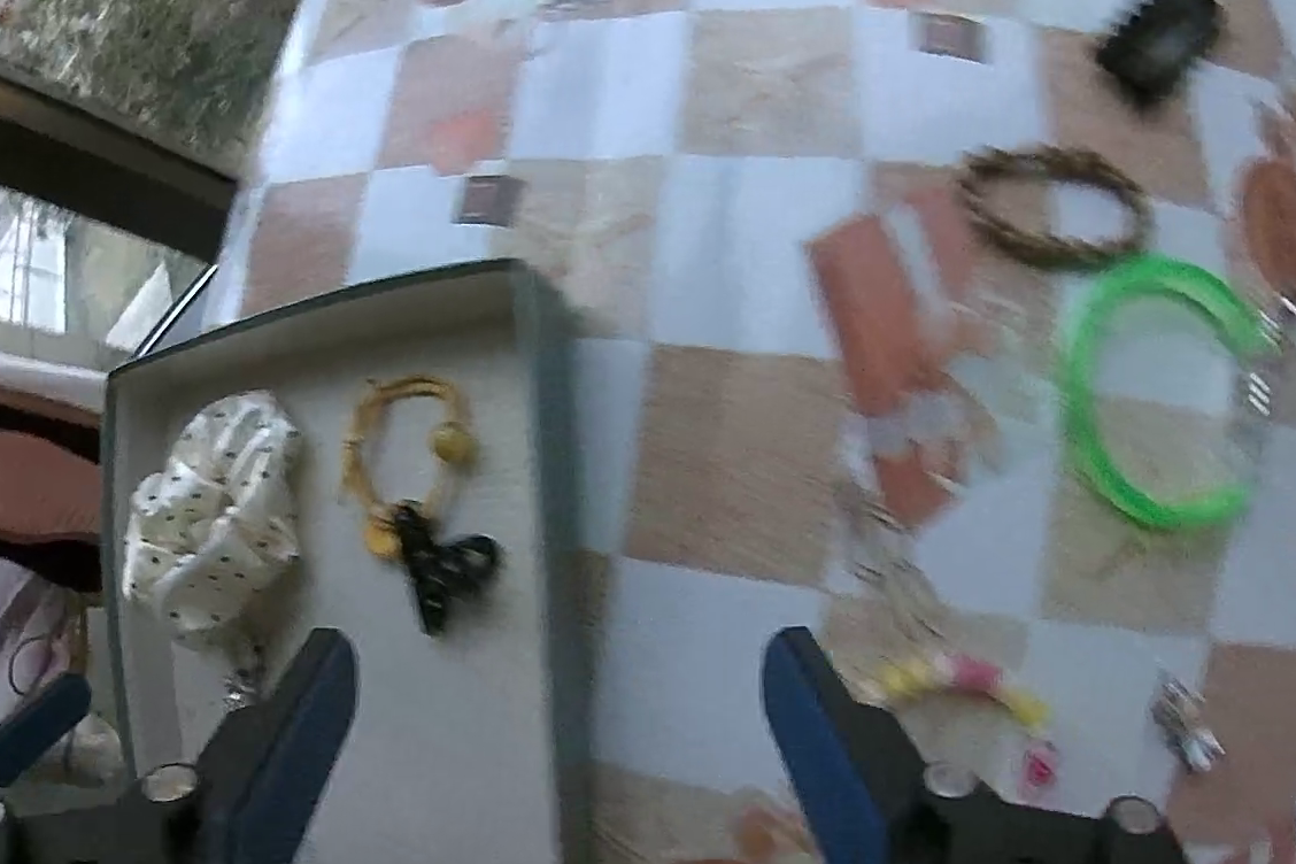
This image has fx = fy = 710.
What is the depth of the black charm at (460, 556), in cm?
21.9
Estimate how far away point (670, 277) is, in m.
0.215
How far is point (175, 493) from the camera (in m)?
0.238
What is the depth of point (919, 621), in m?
0.176
